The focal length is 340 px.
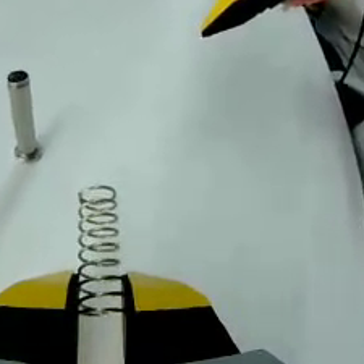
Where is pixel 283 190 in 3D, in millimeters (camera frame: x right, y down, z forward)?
(69, 7, 223)

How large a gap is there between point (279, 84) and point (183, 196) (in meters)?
0.167

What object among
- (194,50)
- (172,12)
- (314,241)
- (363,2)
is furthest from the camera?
(363,2)

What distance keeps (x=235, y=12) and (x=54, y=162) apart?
0.161 meters

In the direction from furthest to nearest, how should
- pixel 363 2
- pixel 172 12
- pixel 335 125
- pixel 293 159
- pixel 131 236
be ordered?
pixel 363 2, pixel 172 12, pixel 335 125, pixel 293 159, pixel 131 236

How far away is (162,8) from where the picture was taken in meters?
0.365

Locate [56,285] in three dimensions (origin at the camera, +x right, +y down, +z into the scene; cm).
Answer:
(-3.8, 3.5, 10.2)

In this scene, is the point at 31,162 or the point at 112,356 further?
the point at 31,162

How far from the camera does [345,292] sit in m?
0.184

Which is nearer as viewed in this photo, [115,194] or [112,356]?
[112,356]

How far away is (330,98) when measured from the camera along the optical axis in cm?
31.2

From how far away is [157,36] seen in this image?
317 millimetres

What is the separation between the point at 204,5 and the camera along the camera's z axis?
0.394 meters

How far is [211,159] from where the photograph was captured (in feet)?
0.744

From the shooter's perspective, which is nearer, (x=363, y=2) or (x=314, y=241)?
(x=314, y=241)

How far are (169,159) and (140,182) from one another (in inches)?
1.06

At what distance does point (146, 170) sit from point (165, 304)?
12.5cm

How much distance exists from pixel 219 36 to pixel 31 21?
20.0 centimetres

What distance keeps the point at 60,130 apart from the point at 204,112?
0.107 meters

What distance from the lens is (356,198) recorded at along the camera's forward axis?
0.232 m

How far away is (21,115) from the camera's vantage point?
16.5 centimetres

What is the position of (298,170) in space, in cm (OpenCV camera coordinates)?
(8.5, -0.6, 23.8)

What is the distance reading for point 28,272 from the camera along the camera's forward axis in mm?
152
